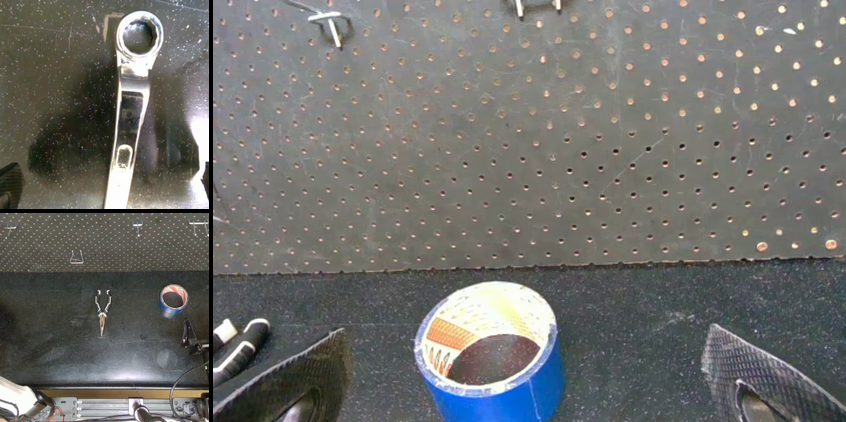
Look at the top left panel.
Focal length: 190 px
<question>How far left/right, up/down and in/out from the fingertips is the wrench seen at (129, 110)?</question>
<answer>Right by 9 mm, up by 32 mm, forward by 10 mm.</answer>
